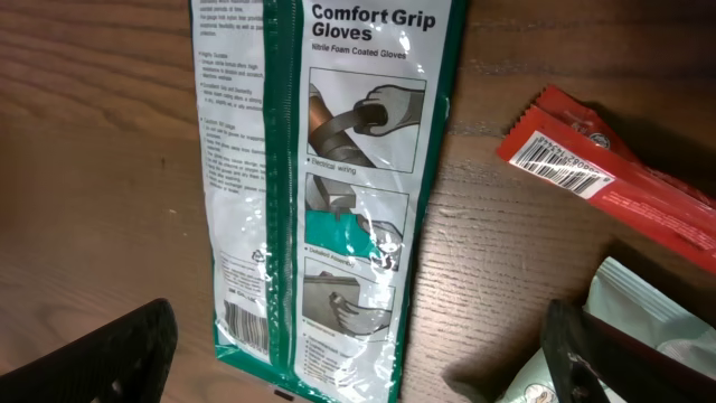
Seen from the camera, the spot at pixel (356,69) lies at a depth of 15.0 cm.
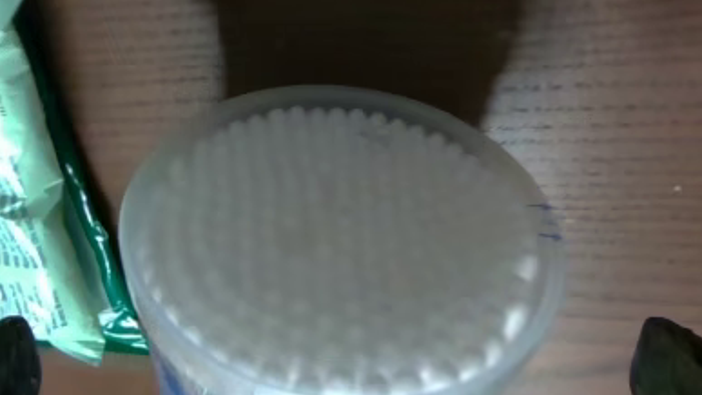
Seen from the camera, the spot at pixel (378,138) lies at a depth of 12.4 cm.
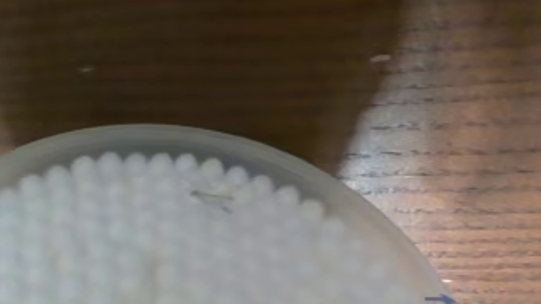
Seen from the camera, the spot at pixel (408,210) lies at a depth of 11.7 cm.
